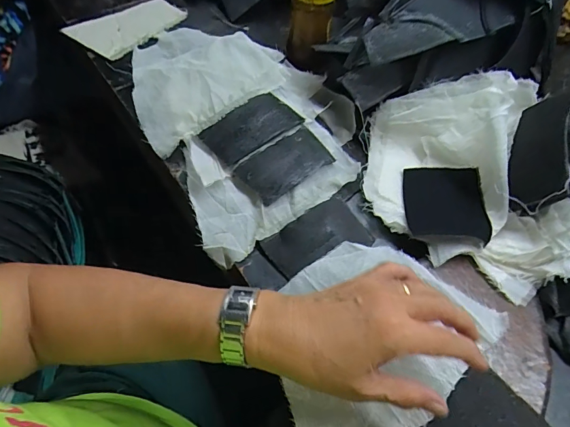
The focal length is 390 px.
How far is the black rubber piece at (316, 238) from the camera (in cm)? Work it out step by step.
Opposite edges: (273, 264), (357, 218)
Physical size ≈ 10.0 cm
Apparent size = √((357 − 273)² + (264 − 218)²) = 96 px
Distance = focal length × physical size ÷ apparent size = 390 × 10.0 ÷ 96 = 40.6 cm
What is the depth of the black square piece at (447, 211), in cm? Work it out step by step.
Opposite edges: (403, 206), (484, 206)
Physical size ≈ 8.6 cm
Apparent size = 484 − 403 = 81 px
Distance = focal length × physical size ÷ apparent size = 390 × 8.6 ÷ 81 = 41.4 cm
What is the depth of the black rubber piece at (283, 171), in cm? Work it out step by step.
Opposite edges: (250, 188), (319, 140)
Physical size ≈ 9.5 cm
Apparent size = √((319 − 250)² + (188 − 140)²) = 84 px
Distance = focal length × physical size ÷ apparent size = 390 × 9.5 ÷ 84 = 44.1 cm
